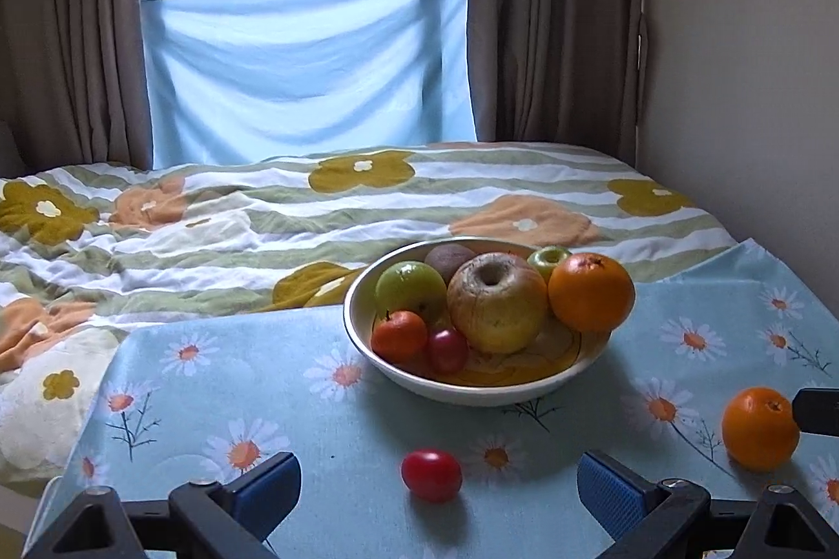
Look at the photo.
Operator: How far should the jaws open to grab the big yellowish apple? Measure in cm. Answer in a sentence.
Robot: To grasp the big yellowish apple, the gripper must open about 6.9 centimeters.
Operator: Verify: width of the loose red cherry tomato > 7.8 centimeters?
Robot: Nope.
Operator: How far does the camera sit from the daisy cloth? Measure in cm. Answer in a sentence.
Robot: Looking through the camera, the daisy cloth is about 31.4 centimeters away.
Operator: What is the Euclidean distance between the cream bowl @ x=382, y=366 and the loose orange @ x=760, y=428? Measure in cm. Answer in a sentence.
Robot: Between the cream bowl and the loose orange, the distance is 24.5 centimeters.
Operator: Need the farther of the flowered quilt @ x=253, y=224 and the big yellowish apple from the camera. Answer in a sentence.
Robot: Depth comparison of the flowered quilt and the big yellowish apple: the farther is the flowered quilt.
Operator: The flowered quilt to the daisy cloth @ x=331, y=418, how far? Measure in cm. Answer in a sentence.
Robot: The distance of the flowered quilt from the daisy cloth is about 77.1 centimeters.
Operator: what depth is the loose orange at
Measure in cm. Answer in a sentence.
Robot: The loose orange is at a depth of 25.0 centimeters.
